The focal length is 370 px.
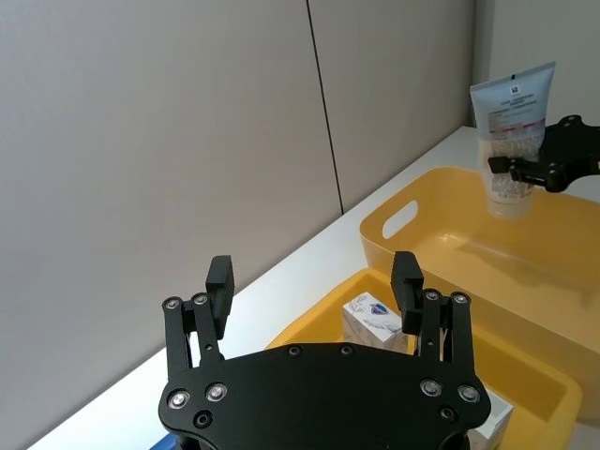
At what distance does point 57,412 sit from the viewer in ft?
1.43

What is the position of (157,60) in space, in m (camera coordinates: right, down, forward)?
(-0.142, -0.166, 0.369)

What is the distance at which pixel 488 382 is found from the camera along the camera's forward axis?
1.238 ft

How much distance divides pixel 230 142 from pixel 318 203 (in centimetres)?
21.3

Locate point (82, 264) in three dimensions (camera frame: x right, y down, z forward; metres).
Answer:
(-0.234, 0.042, 0.394)

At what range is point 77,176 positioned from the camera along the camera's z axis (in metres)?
0.36

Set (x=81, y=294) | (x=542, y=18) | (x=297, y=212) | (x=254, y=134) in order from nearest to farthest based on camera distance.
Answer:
(x=81, y=294) → (x=254, y=134) → (x=297, y=212) → (x=542, y=18)

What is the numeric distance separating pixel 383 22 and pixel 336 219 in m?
0.33

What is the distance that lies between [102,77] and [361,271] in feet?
1.13

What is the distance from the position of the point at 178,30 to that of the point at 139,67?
2.21 inches

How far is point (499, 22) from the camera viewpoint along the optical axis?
0.71 metres

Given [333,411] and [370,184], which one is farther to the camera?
[370,184]

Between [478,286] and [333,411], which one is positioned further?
[478,286]

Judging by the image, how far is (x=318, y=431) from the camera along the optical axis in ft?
0.31

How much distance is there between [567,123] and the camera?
1.180ft

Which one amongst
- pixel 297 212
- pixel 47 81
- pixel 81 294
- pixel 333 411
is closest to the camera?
pixel 333 411

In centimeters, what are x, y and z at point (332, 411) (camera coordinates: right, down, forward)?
(0.9, 5.0, 9.9)

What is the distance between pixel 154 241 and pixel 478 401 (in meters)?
0.41

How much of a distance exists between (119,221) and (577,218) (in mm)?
517

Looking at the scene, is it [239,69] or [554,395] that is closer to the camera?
[554,395]

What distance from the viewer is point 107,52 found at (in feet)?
1.11

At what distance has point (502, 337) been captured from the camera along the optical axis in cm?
34.5

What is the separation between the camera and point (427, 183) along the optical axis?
525 millimetres
